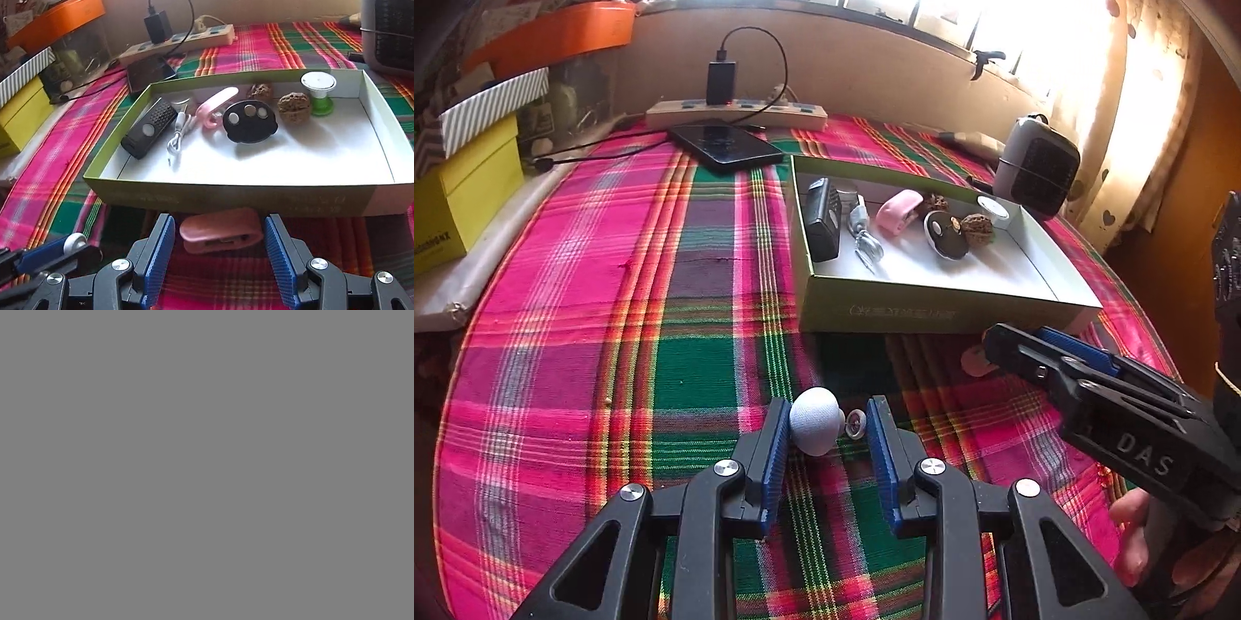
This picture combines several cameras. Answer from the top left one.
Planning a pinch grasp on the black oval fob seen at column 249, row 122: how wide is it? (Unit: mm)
46 mm

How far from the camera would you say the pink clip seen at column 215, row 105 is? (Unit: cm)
21.1 cm

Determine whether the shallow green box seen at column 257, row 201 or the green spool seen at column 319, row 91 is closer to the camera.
the shallow green box

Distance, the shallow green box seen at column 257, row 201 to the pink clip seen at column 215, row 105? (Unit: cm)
11.2 cm

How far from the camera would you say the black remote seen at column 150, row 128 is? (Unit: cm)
21.4 cm

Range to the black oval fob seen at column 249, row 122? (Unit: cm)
19.5 cm

